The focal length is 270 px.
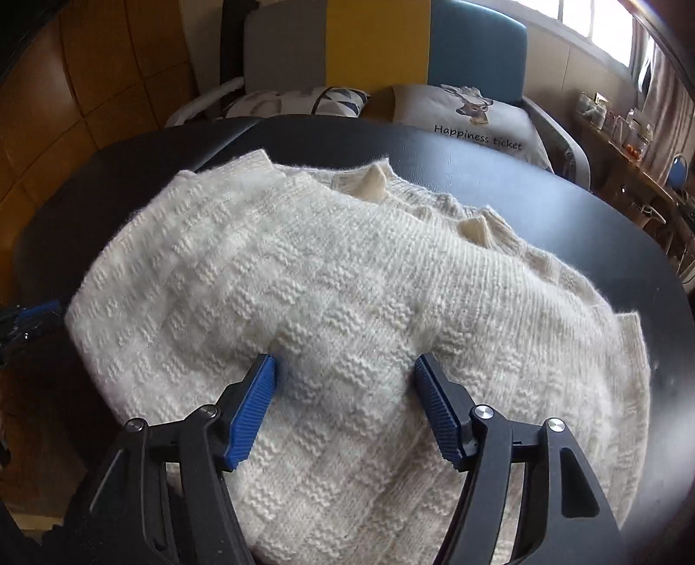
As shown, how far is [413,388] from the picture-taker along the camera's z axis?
105 millimetres

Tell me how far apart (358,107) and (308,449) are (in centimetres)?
91.9

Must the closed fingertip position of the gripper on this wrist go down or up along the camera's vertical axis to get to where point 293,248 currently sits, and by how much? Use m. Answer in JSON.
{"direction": "up", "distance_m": 0.060}

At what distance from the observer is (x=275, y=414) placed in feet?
0.340

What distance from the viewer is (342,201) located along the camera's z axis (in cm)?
17.4

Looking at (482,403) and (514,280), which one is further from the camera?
(514,280)

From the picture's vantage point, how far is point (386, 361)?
0.362 ft

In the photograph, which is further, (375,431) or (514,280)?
(514,280)

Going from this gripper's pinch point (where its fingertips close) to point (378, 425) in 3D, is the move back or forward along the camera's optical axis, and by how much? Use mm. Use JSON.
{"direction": "back", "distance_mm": 33}

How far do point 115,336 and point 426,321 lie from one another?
18.8 centimetres

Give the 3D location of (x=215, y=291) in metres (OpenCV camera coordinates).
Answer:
(-0.067, 0.000, 0.132)

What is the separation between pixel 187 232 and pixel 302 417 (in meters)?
0.137

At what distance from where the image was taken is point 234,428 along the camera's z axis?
70 millimetres

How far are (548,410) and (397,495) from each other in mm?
83

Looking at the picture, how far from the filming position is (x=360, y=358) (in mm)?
110

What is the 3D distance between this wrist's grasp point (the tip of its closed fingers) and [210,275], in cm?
8.7

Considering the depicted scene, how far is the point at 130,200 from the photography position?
291mm

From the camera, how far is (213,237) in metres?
0.151

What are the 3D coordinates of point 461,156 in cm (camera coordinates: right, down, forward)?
(15.6, -17.5, 29.4)

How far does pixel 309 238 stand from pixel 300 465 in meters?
0.117

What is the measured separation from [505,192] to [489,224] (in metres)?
0.098

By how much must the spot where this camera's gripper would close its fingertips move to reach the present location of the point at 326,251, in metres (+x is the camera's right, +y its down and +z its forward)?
(-0.010, -0.058, 0.015)

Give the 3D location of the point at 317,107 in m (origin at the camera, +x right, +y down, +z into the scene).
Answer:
(-0.073, -0.537, 0.651)

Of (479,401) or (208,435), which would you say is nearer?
(208,435)

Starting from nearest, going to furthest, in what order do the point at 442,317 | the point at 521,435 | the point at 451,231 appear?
1. the point at 521,435
2. the point at 442,317
3. the point at 451,231

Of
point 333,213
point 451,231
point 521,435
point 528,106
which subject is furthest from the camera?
point 528,106

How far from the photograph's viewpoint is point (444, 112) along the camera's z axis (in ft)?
2.004
